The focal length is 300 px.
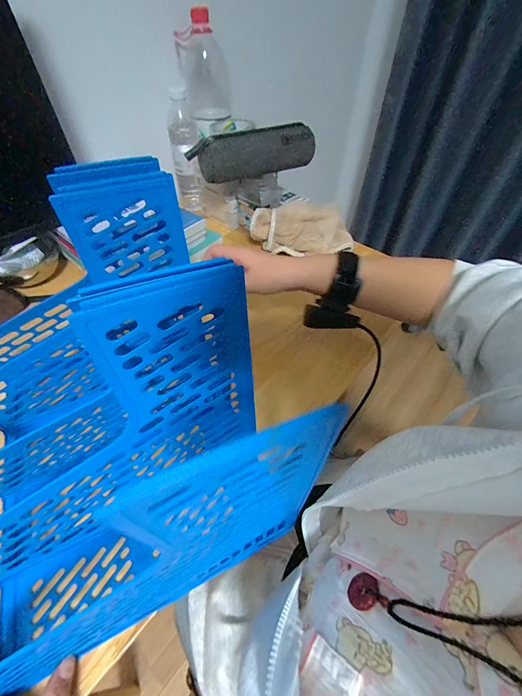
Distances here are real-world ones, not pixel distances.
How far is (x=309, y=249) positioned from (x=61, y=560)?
56.6 centimetres

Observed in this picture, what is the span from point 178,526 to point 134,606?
6.8 cm

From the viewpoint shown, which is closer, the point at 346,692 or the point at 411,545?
the point at 346,692

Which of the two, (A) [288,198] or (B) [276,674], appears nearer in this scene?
(B) [276,674]

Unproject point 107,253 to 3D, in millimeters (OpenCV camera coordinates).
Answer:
(-138, -85, 270)

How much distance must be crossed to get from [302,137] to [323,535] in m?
0.596

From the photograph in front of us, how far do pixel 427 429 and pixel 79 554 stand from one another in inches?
13.32

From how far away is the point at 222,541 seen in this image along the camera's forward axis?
0.302 metres

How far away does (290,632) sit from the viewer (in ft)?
0.633

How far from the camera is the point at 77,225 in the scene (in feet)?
0.797

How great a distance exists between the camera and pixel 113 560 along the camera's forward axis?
288 millimetres

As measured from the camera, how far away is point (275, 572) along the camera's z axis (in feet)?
1.081

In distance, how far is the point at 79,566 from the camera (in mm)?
285

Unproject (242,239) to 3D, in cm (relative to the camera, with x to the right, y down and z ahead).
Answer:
(-3.9, -22.9, 63.7)

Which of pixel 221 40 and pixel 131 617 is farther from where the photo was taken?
pixel 221 40

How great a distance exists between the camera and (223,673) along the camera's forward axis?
0.303m

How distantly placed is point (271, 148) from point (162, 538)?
1.933ft

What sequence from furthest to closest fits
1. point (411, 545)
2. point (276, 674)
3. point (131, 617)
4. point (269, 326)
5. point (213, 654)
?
point (269, 326)
point (213, 654)
point (131, 617)
point (411, 545)
point (276, 674)

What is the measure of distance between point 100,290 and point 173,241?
8.5cm

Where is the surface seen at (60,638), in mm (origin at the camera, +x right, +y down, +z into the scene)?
(-165, 238, 248)

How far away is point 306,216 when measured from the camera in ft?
1.869

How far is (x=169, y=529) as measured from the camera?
1.000 feet

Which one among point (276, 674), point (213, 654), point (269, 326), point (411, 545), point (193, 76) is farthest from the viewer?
point (193, 76)
